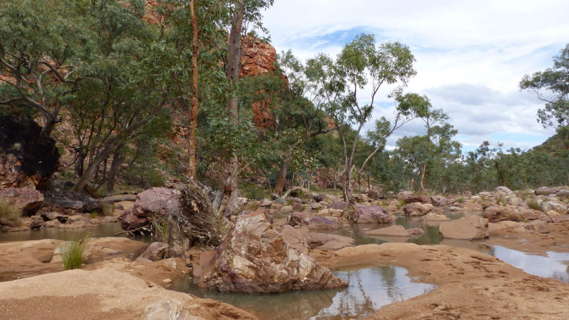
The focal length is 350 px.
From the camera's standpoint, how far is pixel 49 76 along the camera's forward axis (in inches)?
656

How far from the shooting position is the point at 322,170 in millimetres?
58031

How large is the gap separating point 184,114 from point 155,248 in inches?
129

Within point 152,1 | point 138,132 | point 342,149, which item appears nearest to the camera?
point 138,132

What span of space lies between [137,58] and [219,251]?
1461 cm

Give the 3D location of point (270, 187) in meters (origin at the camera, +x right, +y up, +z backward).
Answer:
(-1.30, -2.58, -32.16)

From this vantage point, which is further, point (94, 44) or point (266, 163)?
point (266, 163)

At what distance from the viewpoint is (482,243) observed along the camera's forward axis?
10.3 metres

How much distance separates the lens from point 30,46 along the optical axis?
1394 cm

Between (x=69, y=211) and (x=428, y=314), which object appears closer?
(x=428, y=314)

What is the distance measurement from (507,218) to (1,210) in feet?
63.5

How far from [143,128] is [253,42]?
782cm

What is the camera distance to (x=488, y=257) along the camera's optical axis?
24.0ft

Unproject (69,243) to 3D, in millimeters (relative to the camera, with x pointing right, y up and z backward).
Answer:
(-4498, -1750, -7227)

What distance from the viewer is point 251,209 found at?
1666cm

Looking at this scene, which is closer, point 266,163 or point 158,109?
point 158,109

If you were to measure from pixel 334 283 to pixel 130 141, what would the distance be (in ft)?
60.5

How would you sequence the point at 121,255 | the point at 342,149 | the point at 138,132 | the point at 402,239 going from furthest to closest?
the point at 342,149 → the point at 138,132 → the point at 402,239 → the point at 121,255

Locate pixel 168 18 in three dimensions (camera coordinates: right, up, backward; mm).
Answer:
(-3181, 3887, -9469)

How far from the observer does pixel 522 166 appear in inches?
1577

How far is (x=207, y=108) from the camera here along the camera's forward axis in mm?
16422

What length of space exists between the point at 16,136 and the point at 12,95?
8.29ft

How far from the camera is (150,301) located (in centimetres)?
384
